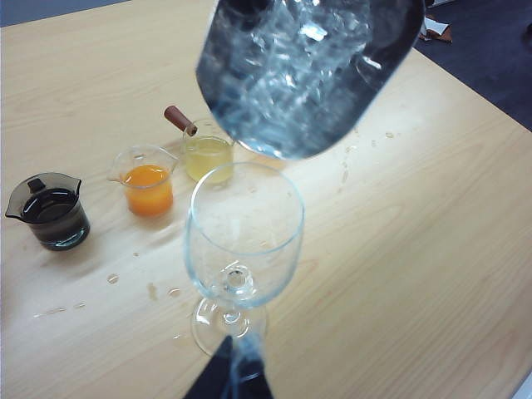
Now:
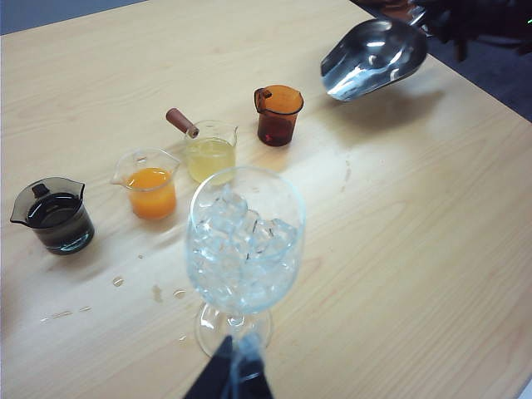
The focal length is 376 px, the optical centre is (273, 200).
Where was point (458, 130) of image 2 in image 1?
[455, 134]
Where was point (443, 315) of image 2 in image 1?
[437, 318]
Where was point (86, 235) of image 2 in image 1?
[82, 232]
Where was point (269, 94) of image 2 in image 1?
hidden
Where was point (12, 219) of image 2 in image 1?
[6, 214]
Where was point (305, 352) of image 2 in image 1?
[299, 353]
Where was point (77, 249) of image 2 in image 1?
[72, 245]
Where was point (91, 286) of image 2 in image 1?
[85, 282]
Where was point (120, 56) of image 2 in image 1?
[119, 52]
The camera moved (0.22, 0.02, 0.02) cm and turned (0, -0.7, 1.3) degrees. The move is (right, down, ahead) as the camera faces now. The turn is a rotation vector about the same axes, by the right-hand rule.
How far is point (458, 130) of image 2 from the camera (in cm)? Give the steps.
In image 1: (455, 134)
Lens distortion: small
Without the rotation = (455, 134) rotated by (0, 0.7, -1.3) degrees = (459, 129)
Shift in x = 459 − 458 = 1 px, too small to triangulate
Depth ≈ 59.0 cm
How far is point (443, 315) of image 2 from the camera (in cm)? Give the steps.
In image 1: (437, 318)
Lens distortion: small
Without the rotation = (437, 318) rotated by (0, 0.7, -1.3) degrees = (445, 315)
Shift in x = 445 − 443 = 2 px, too small to triangulate
Depth ≈ 40.4 cm
